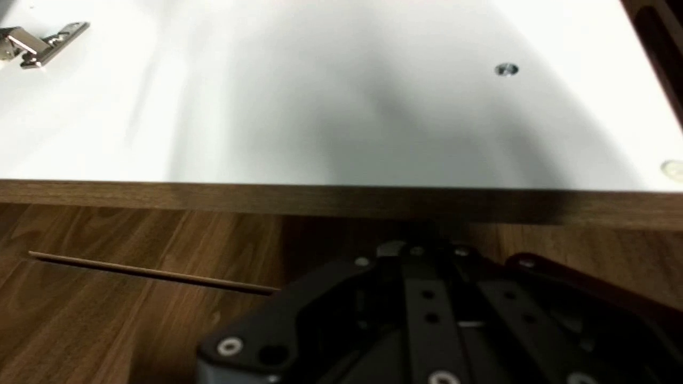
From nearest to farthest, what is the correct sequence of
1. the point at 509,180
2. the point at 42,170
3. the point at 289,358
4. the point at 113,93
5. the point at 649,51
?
the point at 289,358 < the point at 509,180 < the point at 649,51 < the point at 42,170 < the point at 113,93

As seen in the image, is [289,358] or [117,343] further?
[117,343]

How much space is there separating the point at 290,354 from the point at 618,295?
8.7 cm

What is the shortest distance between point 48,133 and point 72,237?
0.086m

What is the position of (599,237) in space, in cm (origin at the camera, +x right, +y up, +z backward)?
(14.5, -2.5, -22.3)

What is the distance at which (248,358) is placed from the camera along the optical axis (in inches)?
3.26

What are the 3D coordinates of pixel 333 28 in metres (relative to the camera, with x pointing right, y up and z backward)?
(-0.006, 0.093, -0.219)

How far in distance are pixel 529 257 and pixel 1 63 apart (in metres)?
0.370

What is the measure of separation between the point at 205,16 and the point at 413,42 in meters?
0.158

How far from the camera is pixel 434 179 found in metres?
0.133

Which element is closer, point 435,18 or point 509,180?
point 509,180

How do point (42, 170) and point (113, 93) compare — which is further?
point (113, 93)

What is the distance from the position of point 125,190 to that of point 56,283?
11.9 cm

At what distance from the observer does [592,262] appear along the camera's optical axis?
0.703 feet

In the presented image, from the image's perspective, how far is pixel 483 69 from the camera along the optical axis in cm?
16.6

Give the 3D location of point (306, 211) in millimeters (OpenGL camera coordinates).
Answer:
(-15, -7, -155)

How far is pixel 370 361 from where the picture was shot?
0.276 ft

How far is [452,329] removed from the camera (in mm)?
84

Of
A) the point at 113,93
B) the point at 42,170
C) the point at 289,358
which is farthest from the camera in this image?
the point at 113,93

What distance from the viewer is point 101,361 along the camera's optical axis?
20.5cm

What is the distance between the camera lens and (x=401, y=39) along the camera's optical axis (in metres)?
0.195

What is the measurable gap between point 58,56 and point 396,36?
24.3cm

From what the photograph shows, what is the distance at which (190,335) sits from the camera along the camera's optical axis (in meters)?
0.210
